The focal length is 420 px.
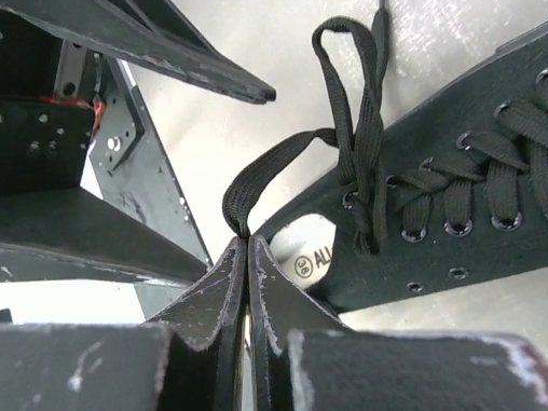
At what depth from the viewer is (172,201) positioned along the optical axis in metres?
0.367

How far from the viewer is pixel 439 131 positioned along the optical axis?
0.176 metres

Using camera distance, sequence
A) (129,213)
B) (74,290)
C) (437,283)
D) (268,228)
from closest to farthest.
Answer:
(437,283)
(268,228)
(129,213)
(74,290)

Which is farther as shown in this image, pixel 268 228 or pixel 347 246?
pixel 268 228

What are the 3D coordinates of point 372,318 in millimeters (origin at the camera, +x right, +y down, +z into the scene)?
(57, 65, 249)

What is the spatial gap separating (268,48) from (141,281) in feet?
0.634

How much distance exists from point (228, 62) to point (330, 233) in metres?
0.130

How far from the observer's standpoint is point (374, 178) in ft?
0.563

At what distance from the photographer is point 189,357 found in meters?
0.040

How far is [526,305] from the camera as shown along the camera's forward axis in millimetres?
195

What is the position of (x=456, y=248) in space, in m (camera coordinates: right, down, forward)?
(0.070, 0.016, 0.165)

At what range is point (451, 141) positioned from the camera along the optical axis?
0.557ft

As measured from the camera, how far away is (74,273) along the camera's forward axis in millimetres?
139

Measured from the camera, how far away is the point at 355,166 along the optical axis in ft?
0.600

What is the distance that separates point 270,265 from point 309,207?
8.3cm

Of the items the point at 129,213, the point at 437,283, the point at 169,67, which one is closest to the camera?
the point at 169,67

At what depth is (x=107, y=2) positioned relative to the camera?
0.372 ft

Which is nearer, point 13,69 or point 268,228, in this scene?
point 13,69

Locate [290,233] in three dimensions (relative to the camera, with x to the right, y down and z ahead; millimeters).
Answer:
(10, 17, 256)

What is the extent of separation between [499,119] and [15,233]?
0.567ft

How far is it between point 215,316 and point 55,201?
118mm

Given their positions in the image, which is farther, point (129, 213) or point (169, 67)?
point (129, 213)

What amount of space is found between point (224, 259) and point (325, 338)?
0.280ft
